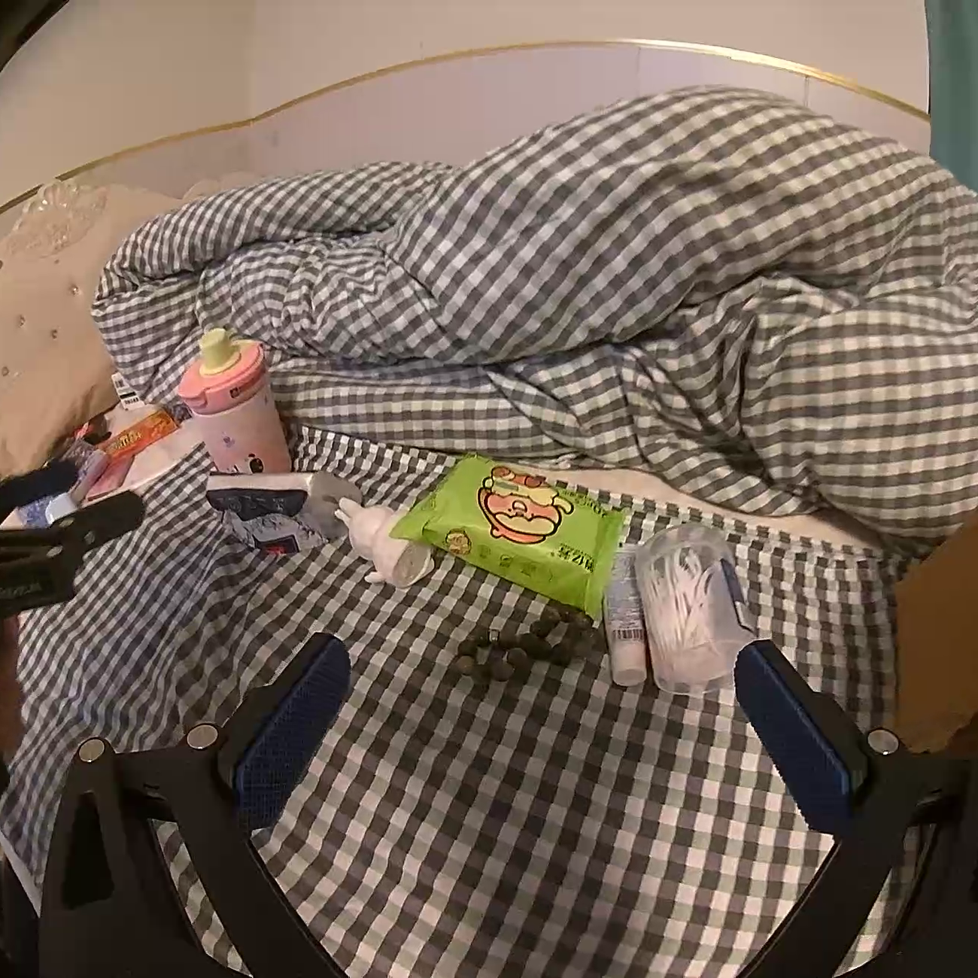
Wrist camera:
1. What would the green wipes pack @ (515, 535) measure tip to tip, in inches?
It's 5.1 inches long.
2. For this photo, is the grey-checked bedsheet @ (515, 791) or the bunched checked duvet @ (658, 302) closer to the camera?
The grey-checked bedsheet sits closer.
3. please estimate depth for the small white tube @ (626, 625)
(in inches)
The depth is 10.7 inches.
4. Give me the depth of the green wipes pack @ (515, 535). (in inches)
Looks like 11.3 inches.
